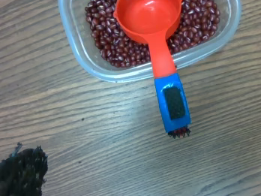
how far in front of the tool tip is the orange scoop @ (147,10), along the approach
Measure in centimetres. 19.0 centimetres
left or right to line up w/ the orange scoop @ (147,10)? Left
